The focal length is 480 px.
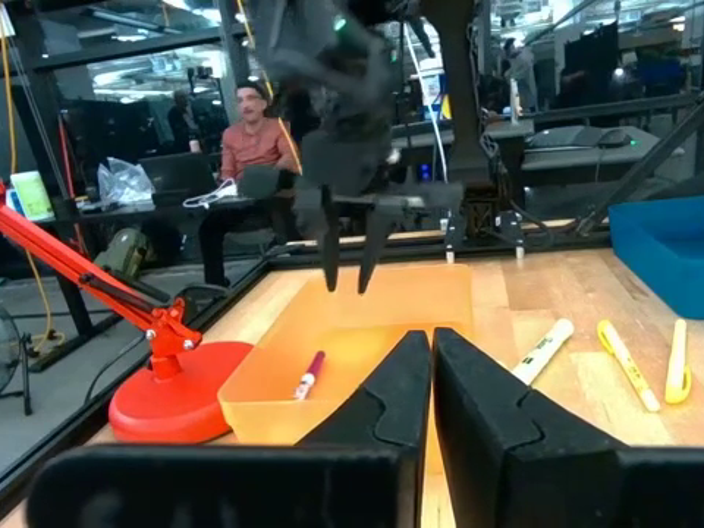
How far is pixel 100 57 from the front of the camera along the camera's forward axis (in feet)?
10.981

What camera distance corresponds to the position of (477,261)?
718mm

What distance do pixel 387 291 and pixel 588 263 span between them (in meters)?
0.306

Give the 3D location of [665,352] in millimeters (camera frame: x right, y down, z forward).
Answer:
(288, 82, 412)

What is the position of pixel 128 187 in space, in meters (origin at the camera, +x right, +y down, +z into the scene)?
(-1.162, -0.402, 2.570)

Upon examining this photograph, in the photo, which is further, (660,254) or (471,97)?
(471,97)

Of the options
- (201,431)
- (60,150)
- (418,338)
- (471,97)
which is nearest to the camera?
(418,338)

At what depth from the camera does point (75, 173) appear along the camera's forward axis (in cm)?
317.2

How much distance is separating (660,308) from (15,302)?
4465 millimetres

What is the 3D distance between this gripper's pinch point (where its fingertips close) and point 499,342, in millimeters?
401

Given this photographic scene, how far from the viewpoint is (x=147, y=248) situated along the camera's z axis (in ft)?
12.602

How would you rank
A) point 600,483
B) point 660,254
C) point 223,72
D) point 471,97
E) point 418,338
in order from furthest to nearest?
point 223,72, point 471,97, point 660,254, point 418,338, point 600,483

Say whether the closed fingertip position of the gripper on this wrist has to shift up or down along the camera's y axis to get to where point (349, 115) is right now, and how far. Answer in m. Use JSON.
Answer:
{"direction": "up", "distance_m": 0.127}

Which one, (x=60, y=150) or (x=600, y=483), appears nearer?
(x=600, y=483)

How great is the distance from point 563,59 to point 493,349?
2761 millimetres

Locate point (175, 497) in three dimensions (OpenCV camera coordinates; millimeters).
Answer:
(-13, 18, 37)

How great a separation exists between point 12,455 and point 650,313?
228.5 cm

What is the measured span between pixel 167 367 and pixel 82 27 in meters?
3.709

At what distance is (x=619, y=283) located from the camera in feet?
1.853

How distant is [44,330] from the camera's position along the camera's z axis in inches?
125.98

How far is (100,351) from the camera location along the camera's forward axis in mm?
2781

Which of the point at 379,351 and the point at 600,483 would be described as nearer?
the point at 600,483

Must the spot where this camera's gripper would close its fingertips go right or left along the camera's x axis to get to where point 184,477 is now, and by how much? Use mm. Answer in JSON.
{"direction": "left", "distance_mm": 31}

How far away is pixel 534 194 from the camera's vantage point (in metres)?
1.154

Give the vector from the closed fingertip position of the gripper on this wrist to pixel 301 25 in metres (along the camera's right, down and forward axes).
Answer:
(-0.051, -0.175, 0.204)

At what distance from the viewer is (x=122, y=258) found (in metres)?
3.817

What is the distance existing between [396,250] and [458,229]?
108mm
